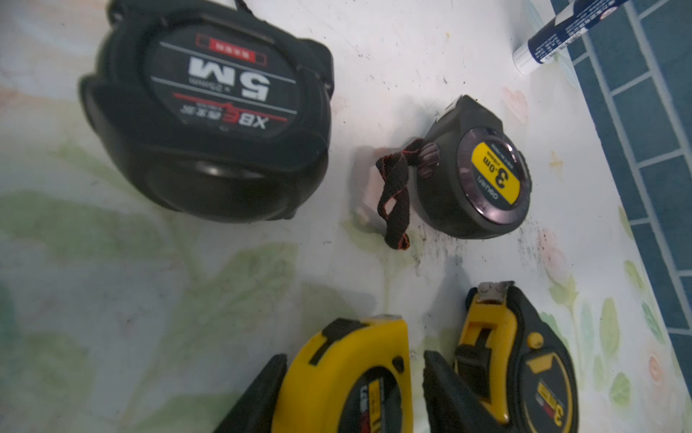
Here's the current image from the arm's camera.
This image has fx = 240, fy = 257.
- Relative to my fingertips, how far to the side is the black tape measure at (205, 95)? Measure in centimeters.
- Left 4.1 centimeters
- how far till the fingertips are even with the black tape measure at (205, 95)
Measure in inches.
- 0.5 inches
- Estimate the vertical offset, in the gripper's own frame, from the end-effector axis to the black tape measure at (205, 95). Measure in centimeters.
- Up 8.8 centimeters
